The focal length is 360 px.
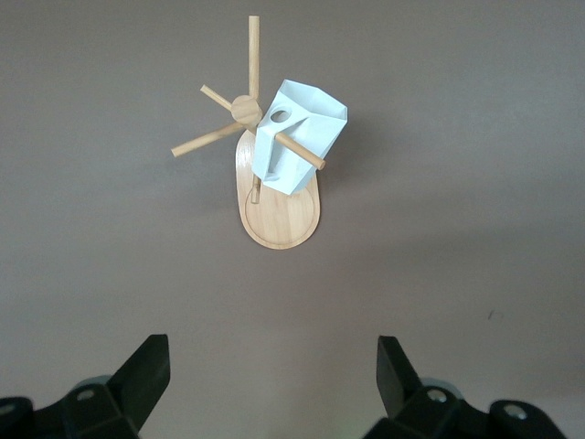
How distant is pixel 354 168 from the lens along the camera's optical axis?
0.602 metres

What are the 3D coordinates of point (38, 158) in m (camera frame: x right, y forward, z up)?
(-0.444, 0.608, 0.112)

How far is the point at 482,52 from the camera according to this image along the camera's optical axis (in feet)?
1.879

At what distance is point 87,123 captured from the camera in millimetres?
599

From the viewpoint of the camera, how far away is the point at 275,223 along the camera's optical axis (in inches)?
23.85

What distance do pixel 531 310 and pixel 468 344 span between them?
0.126m

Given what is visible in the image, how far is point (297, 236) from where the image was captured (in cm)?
60.6

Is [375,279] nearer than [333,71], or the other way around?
[333,71]

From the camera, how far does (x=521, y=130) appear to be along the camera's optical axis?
1.929ft

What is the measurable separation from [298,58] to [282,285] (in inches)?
15.23

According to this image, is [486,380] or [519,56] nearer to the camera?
[519,56]

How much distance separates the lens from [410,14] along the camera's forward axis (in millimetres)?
567

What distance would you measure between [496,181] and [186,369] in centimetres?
64.9

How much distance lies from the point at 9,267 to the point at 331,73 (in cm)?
66.4

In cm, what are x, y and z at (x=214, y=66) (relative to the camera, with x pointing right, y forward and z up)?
(-13.4, 58.4, 26.0)

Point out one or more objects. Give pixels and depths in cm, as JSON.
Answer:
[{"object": "cup", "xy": [315, 132], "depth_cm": 34.4}, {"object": "rack", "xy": [284, 219], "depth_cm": 60.4}]

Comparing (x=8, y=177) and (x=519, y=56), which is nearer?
(x=519, y=56)

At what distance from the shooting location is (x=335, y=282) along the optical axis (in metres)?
0.628
